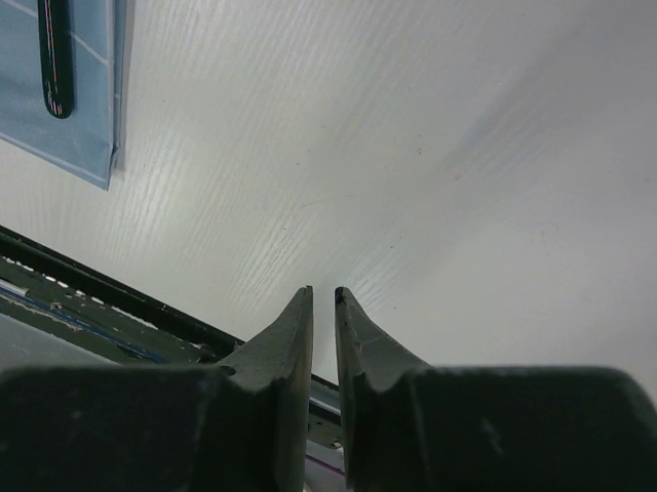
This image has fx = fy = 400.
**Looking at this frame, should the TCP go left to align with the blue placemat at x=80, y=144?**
Yes.

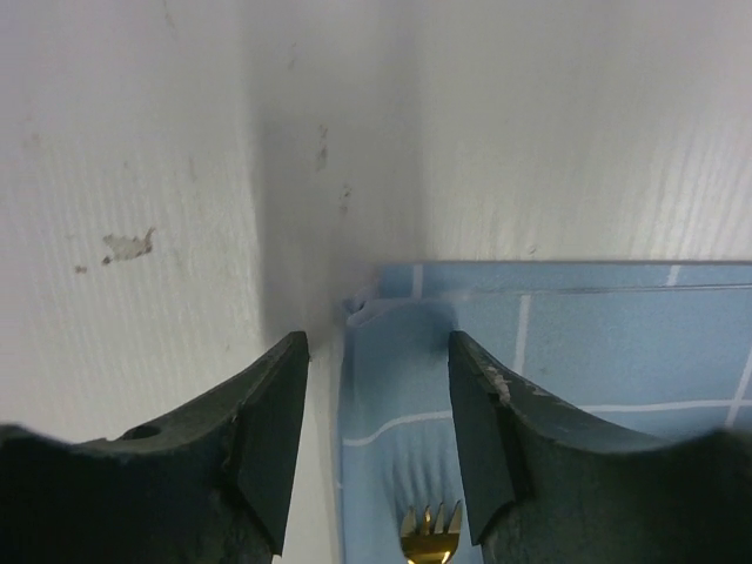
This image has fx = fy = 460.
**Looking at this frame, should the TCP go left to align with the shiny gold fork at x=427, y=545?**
No.

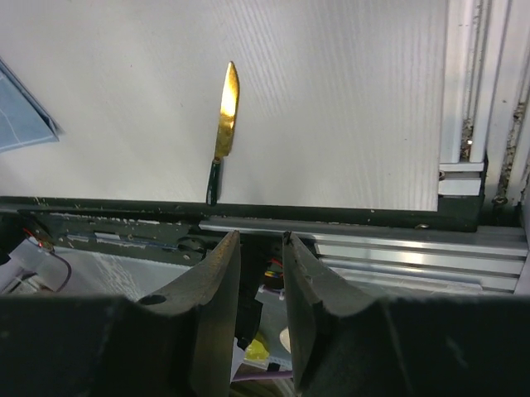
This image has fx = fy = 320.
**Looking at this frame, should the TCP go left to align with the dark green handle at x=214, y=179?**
Yes.

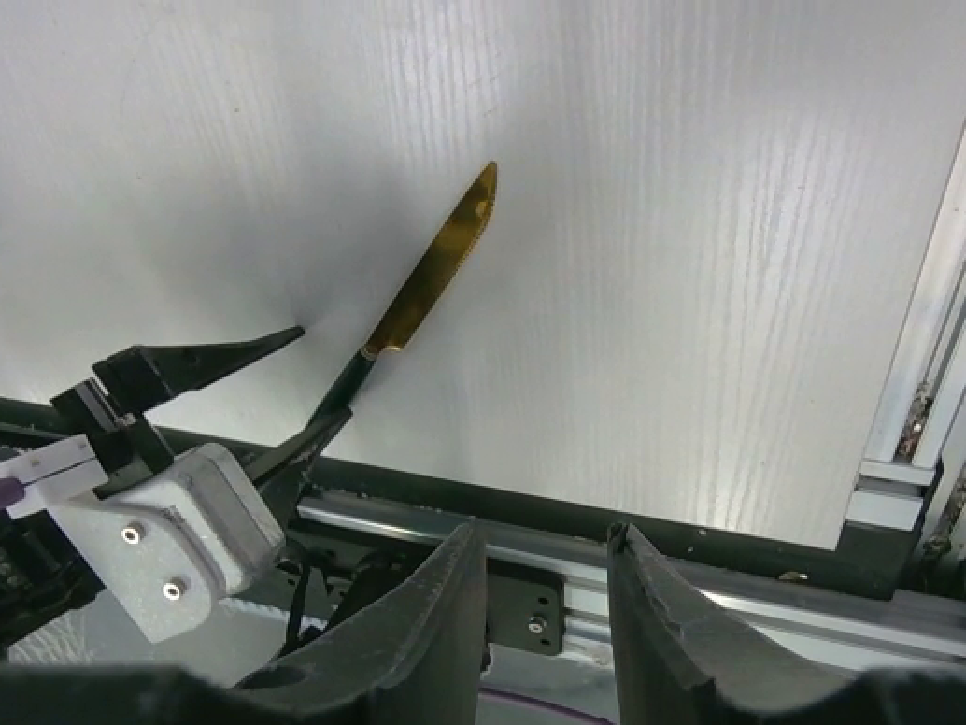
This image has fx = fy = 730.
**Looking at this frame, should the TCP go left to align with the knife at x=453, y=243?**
Yes.

